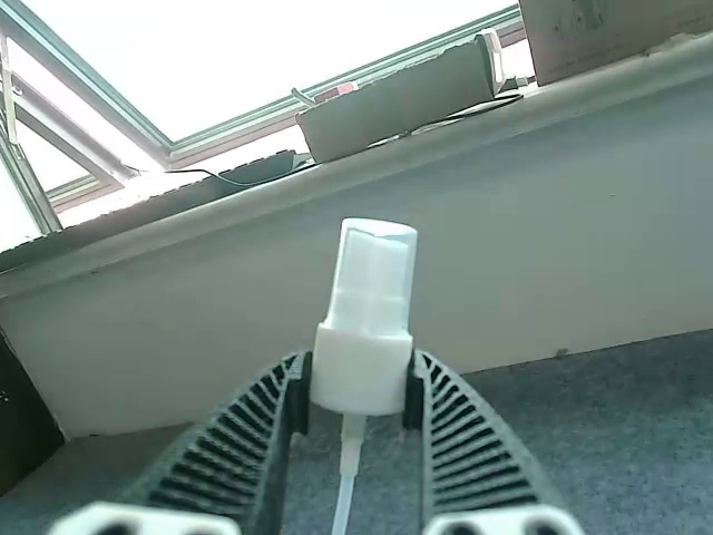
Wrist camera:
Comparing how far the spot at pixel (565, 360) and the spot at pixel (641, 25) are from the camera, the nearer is the spot at pixel (641, 25).
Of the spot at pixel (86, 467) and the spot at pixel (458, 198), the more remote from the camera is the spot at pixel (86, 467).
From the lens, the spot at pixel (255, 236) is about 55.9 cm away.
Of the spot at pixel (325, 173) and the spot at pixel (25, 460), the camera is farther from the spot at pixel (25, 460).
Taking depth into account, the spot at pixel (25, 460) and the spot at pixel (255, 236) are 49.3 cm apart.
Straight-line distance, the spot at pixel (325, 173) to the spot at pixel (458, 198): 13.1 cm.
